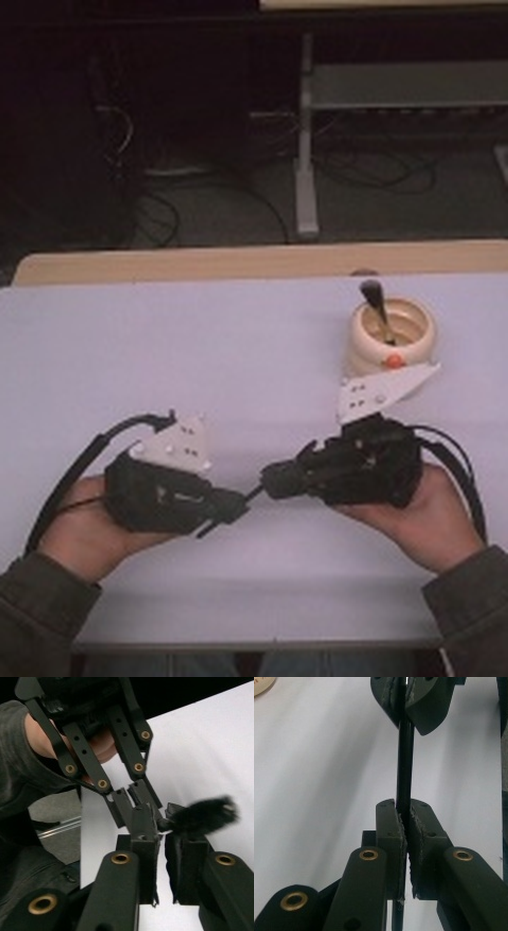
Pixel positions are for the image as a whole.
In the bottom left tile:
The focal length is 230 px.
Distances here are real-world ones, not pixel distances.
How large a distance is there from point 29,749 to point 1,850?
0.207 meters

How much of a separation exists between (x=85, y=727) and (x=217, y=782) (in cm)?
19.3

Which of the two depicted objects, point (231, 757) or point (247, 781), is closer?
point (247, 781)

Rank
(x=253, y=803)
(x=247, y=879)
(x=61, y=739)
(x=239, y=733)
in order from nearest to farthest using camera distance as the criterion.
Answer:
(x=247, y=879) < (x=61, y=739) < (x=253, y=803) < (x=239, y=733)

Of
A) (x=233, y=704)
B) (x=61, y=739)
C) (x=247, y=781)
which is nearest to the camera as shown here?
(x=61, y=739)

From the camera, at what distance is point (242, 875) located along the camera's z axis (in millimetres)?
61

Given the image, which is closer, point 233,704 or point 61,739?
point 61,739

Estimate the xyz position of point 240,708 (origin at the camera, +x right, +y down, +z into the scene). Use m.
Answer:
(0.202, -0.169, 0.399)

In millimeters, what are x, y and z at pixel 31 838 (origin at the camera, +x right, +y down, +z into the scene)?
(-183, 65, 450)

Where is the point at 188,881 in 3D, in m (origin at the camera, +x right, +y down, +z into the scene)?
(0.020, 0.026, 0.075)

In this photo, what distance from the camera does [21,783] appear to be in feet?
0.950

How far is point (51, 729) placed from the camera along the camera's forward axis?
6.25 inches

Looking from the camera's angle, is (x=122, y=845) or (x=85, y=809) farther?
(x=85, y=809)

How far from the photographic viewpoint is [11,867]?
351 mm

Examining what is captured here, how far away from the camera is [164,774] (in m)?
0.343

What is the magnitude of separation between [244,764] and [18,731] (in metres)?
0.274

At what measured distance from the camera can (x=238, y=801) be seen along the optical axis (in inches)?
10.22

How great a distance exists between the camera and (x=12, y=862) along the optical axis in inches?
14.15

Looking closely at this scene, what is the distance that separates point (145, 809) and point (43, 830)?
4.712 feet

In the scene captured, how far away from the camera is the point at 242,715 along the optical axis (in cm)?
38.1

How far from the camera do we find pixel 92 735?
0.603 feet

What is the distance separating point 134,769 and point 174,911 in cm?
13.1

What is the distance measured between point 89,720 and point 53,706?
0.083ft
